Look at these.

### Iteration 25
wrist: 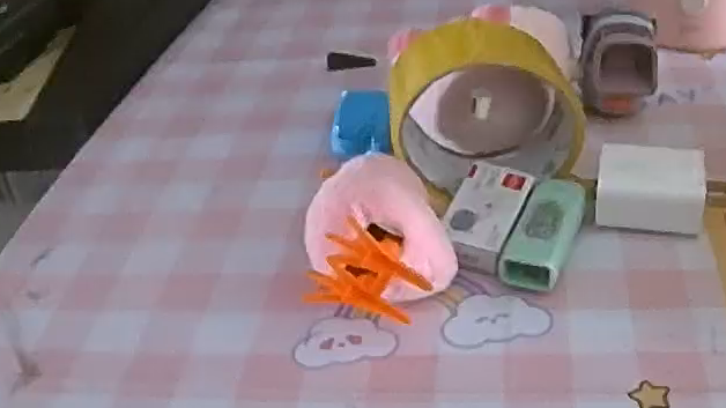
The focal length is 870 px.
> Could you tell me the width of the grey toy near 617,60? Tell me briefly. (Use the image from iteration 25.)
Probably around 4.5 centimeters.

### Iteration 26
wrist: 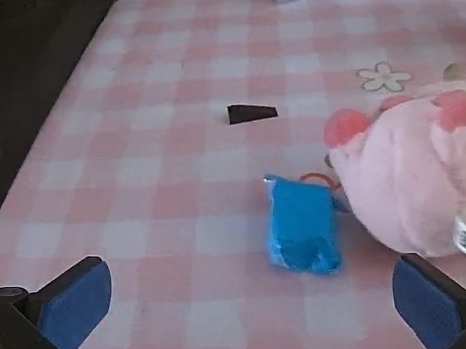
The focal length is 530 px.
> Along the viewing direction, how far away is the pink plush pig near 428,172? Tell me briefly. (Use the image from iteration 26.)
Close to 20.4 centimeters.
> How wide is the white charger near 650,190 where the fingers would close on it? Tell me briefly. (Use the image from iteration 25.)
Approximately 5.2 centimeters.
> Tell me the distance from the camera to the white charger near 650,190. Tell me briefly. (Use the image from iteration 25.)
Maybe 39.4 centimeters.
